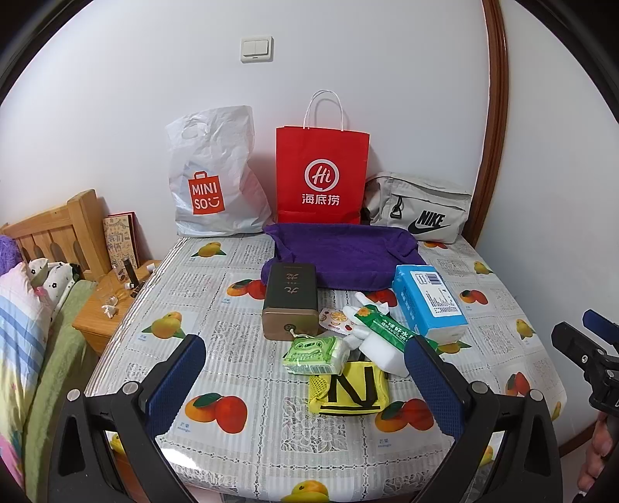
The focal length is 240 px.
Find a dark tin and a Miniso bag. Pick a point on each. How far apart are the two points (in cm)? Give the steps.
Dark tin: pixel (290, 300), depth: about 34.0 cm
Miniso bag: pixel (212, 182), depth: about 47.4 cm
Offset in the image plane: about 30.0 cm
Depth offset = 47.4 - 34.0 = 13.4 cm
Total distance = sqrt(offset in the image plane^2 + depth offset^2) = sqrt(30.0^2 + 13.4^2) = 32.9 cm
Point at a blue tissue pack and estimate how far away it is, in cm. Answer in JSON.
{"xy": [427, 300], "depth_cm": 35.6}
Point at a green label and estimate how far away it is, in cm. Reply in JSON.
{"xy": [385, 334], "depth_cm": 29.7}
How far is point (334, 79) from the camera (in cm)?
50.7
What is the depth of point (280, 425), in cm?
24.4
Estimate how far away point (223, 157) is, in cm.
45.6
